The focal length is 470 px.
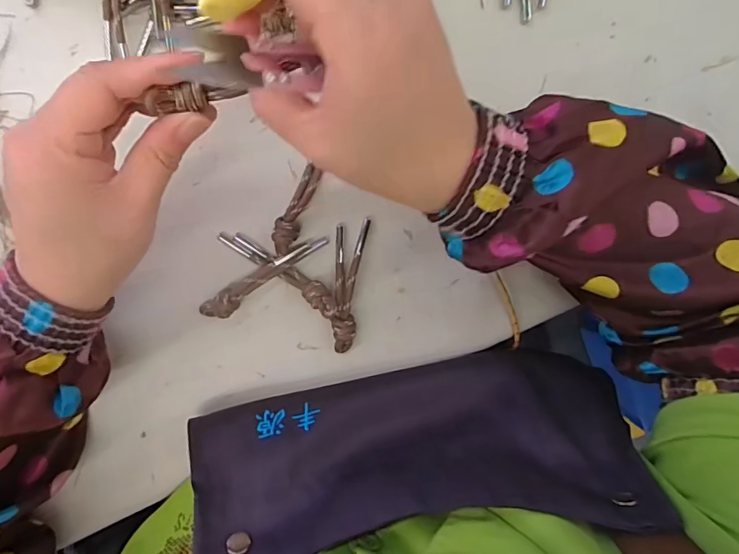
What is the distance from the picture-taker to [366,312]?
31.0 centimetres

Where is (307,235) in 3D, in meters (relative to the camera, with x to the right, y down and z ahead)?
(-0.040, -0.027, 0.302)

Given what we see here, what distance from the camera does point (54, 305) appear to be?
0.203m

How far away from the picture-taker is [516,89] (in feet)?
1.015

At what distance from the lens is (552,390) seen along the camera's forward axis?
0.296 m

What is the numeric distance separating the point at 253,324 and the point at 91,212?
13.2 cm

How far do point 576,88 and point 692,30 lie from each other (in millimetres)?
81

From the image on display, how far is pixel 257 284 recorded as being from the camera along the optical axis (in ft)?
0.960

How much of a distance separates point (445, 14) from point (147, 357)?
292mm

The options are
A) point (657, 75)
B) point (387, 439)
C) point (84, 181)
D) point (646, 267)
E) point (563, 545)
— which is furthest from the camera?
point (657, 75)

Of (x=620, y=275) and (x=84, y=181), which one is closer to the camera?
(x=84, y=181)

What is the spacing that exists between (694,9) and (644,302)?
0.203 meters

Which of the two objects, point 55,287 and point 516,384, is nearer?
point 55,287

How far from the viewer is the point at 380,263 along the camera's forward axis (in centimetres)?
30.8

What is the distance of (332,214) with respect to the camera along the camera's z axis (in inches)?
11.94

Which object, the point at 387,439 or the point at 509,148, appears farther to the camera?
the point at 387,439

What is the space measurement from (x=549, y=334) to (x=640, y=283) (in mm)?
299

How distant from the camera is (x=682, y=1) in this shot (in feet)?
1.001

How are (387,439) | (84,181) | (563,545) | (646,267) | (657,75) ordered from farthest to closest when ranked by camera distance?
(657,75) > (387,439) > (646,267) > (563,545) > (84,181)

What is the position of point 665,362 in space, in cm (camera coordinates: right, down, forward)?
(16.1, 4.7, 26.2)

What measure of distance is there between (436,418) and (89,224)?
0.213 m

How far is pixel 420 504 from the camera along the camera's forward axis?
8.86 inches

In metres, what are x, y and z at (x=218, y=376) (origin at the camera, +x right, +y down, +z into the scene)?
(-0.101, 0.066, 0.307)
